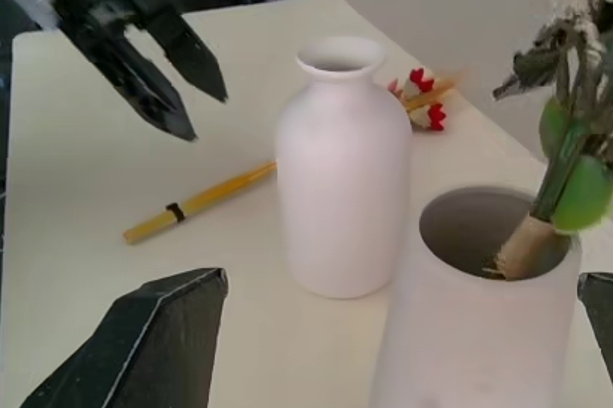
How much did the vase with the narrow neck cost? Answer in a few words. Can't tell from the photo
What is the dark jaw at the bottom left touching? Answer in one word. Nothing
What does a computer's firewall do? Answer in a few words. Filters network traffic
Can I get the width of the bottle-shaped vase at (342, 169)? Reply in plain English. 73 mm
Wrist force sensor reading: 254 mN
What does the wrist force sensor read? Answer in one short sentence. The wrist force sensor reads 254 mN.
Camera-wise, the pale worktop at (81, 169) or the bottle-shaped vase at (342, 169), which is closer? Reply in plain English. the bottle-shaped vase
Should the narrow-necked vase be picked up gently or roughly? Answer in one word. Gently
